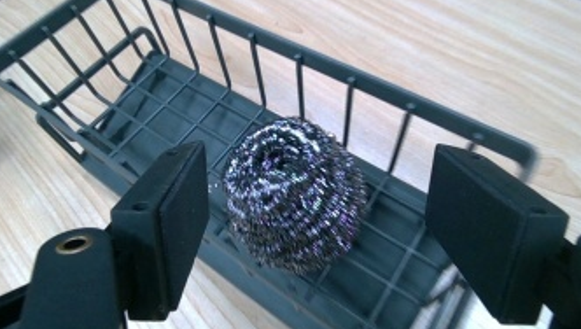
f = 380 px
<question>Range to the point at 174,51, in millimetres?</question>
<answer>Somewhere near 320 mm.</answer>
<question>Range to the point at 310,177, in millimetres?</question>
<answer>Somewhere near 139 mm.</answer>
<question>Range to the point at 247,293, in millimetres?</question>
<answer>Somewhere near 213 mm.</answer>
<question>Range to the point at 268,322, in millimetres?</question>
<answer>Somewhere near 208 mm.</answer>
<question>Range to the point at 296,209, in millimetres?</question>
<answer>Somewhere near 138 mm.</answer>
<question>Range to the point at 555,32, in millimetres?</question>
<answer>Somewhere near 298 mm.</answer>
